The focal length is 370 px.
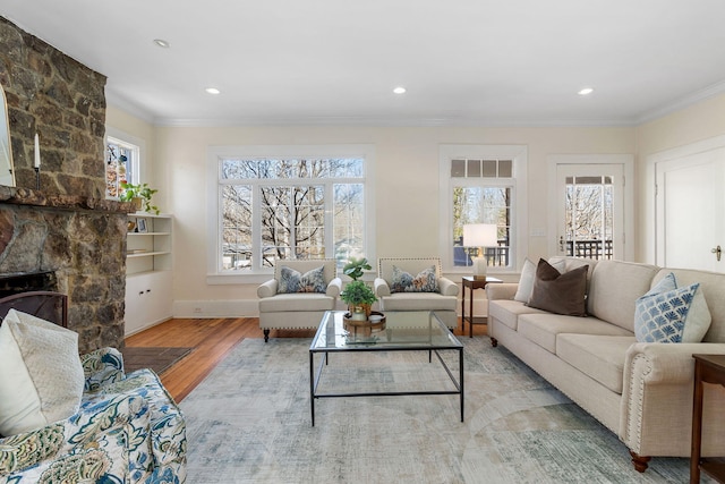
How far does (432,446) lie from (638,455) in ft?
3.20

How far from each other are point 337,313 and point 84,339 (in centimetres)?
207

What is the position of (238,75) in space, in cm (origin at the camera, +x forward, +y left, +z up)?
(358, 120, 161)

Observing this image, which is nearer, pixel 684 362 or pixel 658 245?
pixel 684 362

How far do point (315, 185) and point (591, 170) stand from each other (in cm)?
376

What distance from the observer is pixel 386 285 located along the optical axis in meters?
4.19

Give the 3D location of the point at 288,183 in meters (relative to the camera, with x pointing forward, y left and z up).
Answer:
(5.02, 1.01, 0.80)

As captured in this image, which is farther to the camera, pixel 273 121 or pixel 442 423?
pixel 273 121

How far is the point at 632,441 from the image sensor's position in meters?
1.79

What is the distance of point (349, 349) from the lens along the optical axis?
2279 millimetres

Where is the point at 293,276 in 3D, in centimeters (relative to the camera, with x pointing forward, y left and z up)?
(433, 80, -40)

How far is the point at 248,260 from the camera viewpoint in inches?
202

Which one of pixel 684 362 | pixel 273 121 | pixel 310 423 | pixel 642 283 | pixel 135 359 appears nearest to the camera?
pixel 684 362

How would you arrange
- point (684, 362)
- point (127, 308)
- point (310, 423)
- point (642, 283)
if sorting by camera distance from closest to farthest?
1. point (684, 362)
2. point (310, 423)
3. point (642, 283)
4. point (127, 308)

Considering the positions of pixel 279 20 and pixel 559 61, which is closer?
pixel 279 20

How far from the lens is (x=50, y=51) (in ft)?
10.0

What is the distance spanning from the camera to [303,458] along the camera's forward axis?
6.20 feet

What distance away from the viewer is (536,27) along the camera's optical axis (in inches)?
109

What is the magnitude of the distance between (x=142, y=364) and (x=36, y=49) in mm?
2686

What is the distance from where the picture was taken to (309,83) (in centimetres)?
376

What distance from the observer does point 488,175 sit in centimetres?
506

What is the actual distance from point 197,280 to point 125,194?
1403mm

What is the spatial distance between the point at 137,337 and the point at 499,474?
13.0ft
